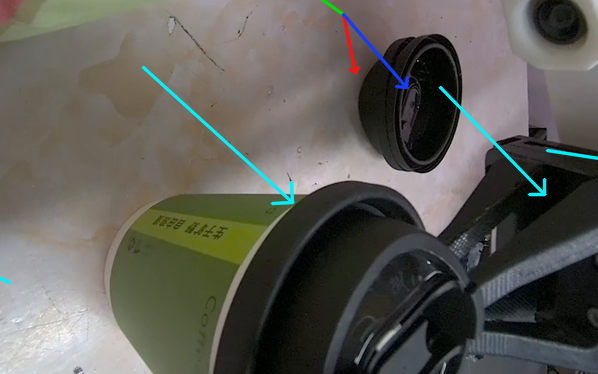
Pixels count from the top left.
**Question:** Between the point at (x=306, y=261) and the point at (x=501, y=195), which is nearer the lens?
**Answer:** the point at (x=306, y=261)

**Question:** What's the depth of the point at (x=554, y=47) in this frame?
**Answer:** 5.6 inches

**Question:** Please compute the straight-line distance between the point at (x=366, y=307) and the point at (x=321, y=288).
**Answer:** 0.6 inches

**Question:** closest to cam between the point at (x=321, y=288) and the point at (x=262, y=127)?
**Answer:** the point at (x=321, y=288)

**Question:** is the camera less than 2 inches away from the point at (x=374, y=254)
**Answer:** no

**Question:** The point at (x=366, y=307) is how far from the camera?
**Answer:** 3.9 inches

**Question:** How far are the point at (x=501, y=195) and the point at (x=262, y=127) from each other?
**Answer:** 4.8 inches

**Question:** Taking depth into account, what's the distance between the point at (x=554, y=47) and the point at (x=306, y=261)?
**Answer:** 4.6 inches

